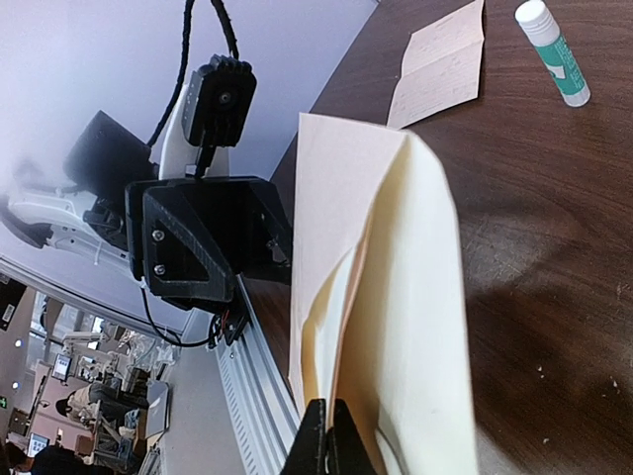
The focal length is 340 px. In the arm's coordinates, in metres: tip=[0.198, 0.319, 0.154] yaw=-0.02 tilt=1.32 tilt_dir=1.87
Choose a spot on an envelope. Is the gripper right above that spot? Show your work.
Envelope: pixel (379, 341)
Where the gripper would land: (512, 425)
Error right in the picture ≈ 0.029 m (measured parallel to the ground, though from here the point appears left of the landing spot)
Error up in the picture ≈ 0.014 m
Picture right, in the arm's axes = (cos(yaw), sin(yaw)) = (cos(-0.02), sin(-0.02)) = (1.000, -0.020)
Picture up, in the arm's axes = (-sin(yaw), cos(yaw)) = (0.020, 1.000)
Move = error right * picture right + error up * picture up = 0.029 * (1.000, -0.020) + 0.014 * (0.020, 1.000) = (0.029, 0.013) m
New position = tip + move = (0.198, 0.319) + (0.029, 0.013) = (0.227, 0.332) m
Distance to move = sqrt(0.029^2 + 0.013^2) = 0.032 m
Lined up (within 0.02 m)? 0.032 >= 0.02, so no
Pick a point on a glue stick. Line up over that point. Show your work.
Glue stick: pixel (532, 15)
Where the gripper would land: (512, 425)
Error right in the picture ≈ 0.151 m
Error up in the picture ≈ 0.178 m
Picture right, in the arm's axes = (cos(yaw), sin(yaw)) = (cos(-0.02), sin(-0.02)) = (1.000, -0.020)
Picture up, in the arm's axes = (-sin(yaw), cos(yaw)) = (0.020, 1.000)
Move = error right * picture right + error up * picture up = 0.151 * (1.000, -0.020) + 0.178 * (0.020, 1.000) = (0.155, 0.175) m
New position = tip + move = (0.198, 0.319) + (0.155, 0.175) = (0.353, 0.494) m
Distance to move = sqrt(0.155^2 + 0.175^2) = 0.234 m
Lined up already (within 0.02 m)? 0.234 >= 0.02, so no
